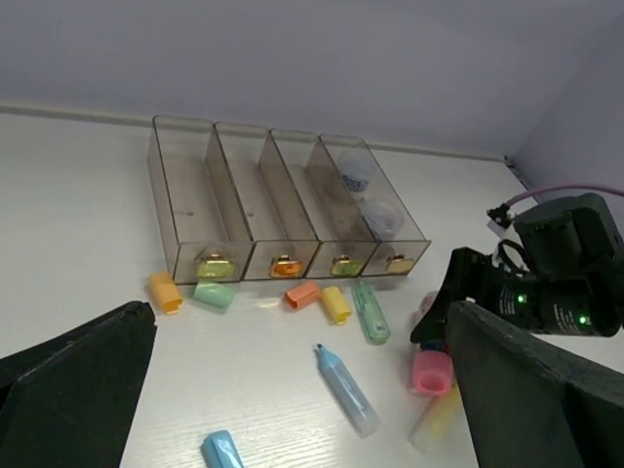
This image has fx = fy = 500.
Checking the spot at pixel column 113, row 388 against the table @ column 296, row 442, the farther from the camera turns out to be the table @ column 296, row 442.
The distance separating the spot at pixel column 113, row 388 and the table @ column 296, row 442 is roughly 360mm.
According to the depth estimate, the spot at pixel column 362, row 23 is 752mm from the camera.
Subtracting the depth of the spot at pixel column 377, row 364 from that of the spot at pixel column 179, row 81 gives 187mm.
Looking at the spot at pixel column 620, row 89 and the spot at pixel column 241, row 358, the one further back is the spot at pixel column 620, row 89.
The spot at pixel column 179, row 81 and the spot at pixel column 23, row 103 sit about 208mm from each other.
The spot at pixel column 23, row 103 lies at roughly 672mm from the camera.
